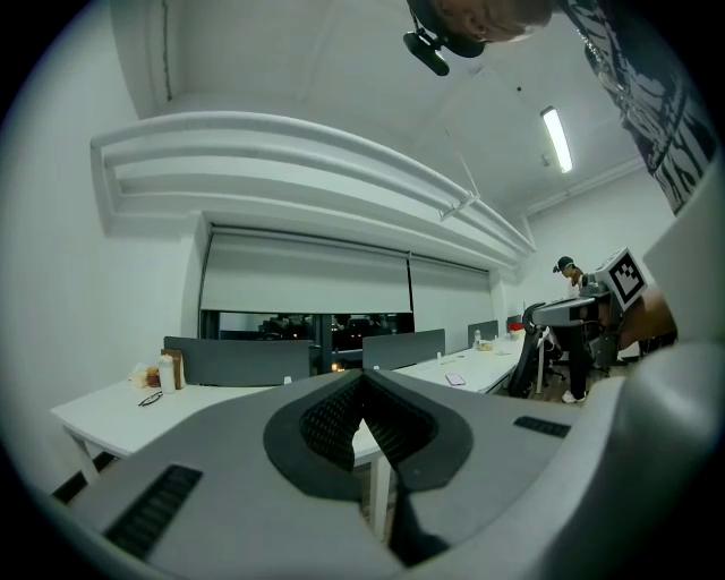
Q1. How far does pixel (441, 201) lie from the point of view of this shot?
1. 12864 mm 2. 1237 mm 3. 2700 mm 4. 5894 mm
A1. 2.

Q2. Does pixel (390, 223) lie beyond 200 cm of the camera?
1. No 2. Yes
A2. 1.

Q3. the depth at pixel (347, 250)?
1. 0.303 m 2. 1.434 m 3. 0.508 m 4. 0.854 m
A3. 2.

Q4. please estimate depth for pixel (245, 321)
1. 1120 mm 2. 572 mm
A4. 1.

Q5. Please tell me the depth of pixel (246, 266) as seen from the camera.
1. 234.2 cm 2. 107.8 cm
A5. 2.

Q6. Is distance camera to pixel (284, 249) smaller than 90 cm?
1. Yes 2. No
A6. 2.

